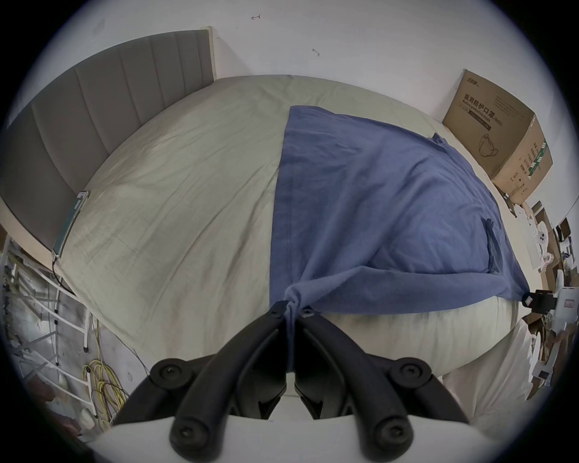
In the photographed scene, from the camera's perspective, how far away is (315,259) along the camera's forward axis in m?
0.159

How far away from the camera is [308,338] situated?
0.071 meters

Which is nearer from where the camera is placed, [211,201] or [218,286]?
[218,286]

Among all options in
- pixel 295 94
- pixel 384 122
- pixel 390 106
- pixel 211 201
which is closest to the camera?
pixel 211 201

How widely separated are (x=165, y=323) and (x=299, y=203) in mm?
193

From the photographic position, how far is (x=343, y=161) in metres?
0.246

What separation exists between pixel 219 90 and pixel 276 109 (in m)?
0.393

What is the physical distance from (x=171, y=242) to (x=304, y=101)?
19.36 inches

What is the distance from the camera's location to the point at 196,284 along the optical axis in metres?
0.142

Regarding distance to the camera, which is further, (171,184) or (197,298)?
(171,184)

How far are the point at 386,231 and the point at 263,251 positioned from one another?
5.46 inches

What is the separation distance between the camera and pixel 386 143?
11.79 inches

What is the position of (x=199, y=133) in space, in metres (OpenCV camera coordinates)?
(-0.188, -0.206, 0.287)

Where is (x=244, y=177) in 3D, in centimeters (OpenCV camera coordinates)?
(-6.1, -7.3, 21.7)

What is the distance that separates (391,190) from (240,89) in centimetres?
63.0

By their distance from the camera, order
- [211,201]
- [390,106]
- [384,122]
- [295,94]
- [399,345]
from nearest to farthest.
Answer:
[399,345], [211,201], [384,122], [295,94], [390,106]

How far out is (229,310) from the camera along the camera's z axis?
134 mm

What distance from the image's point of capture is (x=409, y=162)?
267 mm

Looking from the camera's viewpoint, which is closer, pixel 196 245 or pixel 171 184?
pixel 196 245

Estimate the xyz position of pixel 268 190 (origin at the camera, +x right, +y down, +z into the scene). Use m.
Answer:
(-0.026, -0.052, 0.206)

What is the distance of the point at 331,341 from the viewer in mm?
64

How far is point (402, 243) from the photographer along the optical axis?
0.575 feet

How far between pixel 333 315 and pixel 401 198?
0.189 meters
